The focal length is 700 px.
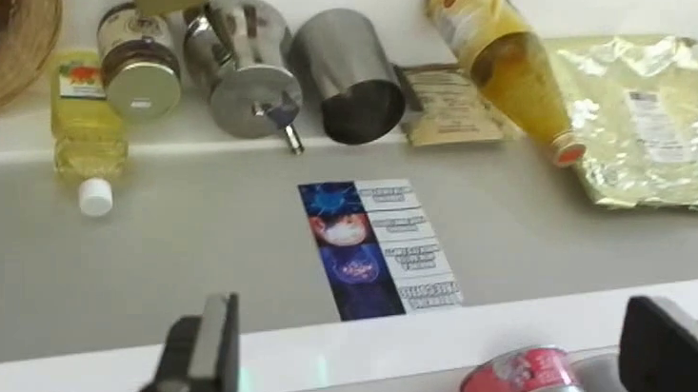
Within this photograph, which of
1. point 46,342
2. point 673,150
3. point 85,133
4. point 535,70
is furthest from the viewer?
point 673,150

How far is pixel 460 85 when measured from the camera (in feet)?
2.842

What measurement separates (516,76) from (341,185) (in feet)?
0.715

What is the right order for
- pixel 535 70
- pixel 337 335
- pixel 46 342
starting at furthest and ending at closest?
pixel 535 70
pixel 46 342
pixel 337 335

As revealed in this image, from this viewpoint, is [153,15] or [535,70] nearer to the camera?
[153,15]

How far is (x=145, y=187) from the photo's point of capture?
720mm

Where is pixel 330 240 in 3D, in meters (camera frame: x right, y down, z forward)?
(-0.020, 0.047, 0.729)

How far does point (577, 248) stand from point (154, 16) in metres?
0.509

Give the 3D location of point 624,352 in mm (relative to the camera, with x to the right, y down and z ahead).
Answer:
(63, 36, 165)

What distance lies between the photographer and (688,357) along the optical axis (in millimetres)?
139

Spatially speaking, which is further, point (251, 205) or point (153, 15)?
point (251, 205)

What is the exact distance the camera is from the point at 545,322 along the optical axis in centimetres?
42.8

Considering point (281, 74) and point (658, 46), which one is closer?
point (281, 74)

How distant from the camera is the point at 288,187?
0.762 meters

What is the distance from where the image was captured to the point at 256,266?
2.247 ft

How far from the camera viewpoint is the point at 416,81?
849mm

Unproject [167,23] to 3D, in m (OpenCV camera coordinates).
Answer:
(-0.182, -0.172, 0.699)

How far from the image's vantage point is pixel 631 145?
0.874m

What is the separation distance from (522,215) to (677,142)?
230 mm

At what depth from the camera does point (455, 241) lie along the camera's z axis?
76.5 centimetres

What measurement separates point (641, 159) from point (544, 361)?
0.546 meters

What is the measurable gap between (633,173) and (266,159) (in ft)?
1.424

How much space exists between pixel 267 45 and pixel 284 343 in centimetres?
39.7
